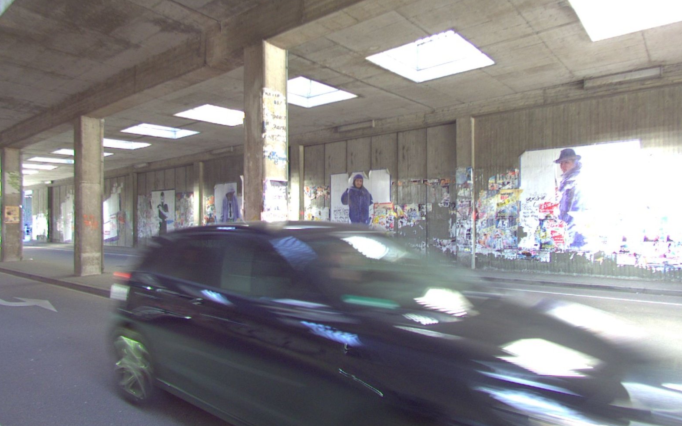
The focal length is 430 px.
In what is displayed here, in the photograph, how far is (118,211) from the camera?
27.9 m

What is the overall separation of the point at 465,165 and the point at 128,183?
22231 mm

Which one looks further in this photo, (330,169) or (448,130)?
(330,169)

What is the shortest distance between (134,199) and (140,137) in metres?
10.5

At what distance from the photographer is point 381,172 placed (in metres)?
15.3

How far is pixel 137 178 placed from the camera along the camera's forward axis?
26.4 meters

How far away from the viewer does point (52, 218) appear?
35374 mm

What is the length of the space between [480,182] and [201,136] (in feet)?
35.2

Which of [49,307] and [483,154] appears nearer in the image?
[49,307]

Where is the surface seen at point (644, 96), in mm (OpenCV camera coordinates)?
(7271, -2709, 10682)

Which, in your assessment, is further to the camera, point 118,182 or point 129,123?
point 118,182

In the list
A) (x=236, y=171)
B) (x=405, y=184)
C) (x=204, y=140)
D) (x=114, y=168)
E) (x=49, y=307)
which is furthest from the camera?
(x=114, y=168)

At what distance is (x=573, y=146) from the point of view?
38.0 ft

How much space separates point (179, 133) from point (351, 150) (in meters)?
7.28

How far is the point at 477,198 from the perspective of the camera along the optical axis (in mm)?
13102

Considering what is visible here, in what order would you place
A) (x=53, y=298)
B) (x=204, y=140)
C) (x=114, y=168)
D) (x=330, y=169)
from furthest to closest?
1. (x=114, y=168)
2. (x=204, y=140)
3. (x=330, y=169)
4. (x=53, y=298)

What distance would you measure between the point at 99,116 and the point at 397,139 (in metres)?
9.04

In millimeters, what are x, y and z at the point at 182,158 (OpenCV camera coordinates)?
(-8393, -2801, 22679)

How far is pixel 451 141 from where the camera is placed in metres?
13.7

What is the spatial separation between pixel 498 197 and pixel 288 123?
26.0ft

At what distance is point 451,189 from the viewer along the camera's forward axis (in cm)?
1364

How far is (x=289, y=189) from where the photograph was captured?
7060 millimetres

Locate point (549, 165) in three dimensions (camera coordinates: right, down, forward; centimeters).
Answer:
(561, -124, 1193)
